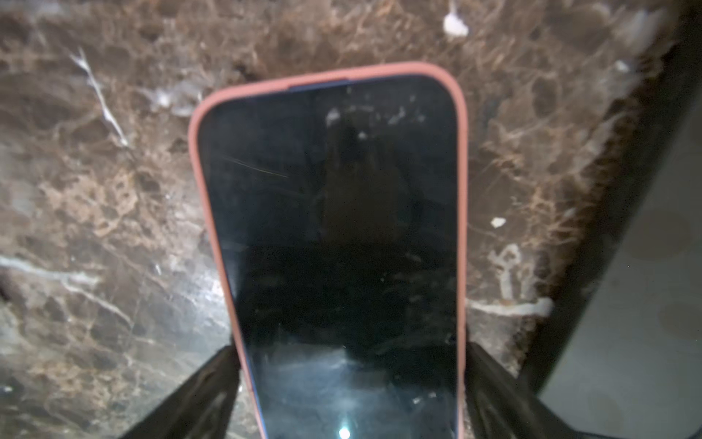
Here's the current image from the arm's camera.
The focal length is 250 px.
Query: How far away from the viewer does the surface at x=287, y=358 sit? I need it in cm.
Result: It's roughly 8.3 cm from the lens.
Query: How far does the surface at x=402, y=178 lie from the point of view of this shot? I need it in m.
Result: Depth: 0.067 m.
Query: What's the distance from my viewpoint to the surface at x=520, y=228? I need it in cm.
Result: About 8.3 cm.
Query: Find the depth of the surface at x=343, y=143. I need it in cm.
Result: Approximately 6.5 cm.
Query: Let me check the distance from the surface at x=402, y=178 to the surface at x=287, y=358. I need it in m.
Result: Around 0.067 m.
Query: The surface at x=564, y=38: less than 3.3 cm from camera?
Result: Nope.
